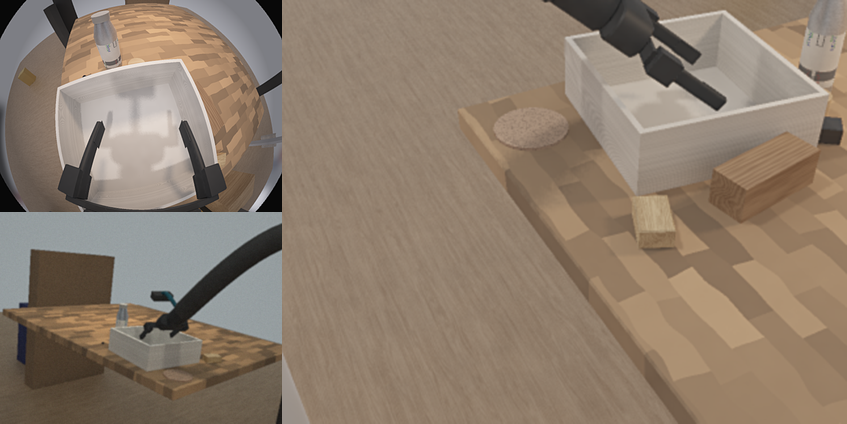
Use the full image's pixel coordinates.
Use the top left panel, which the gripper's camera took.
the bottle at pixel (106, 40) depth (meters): 0.130
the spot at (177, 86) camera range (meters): 0.171
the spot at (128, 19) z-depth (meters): 0.314
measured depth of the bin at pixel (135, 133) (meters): 0.175
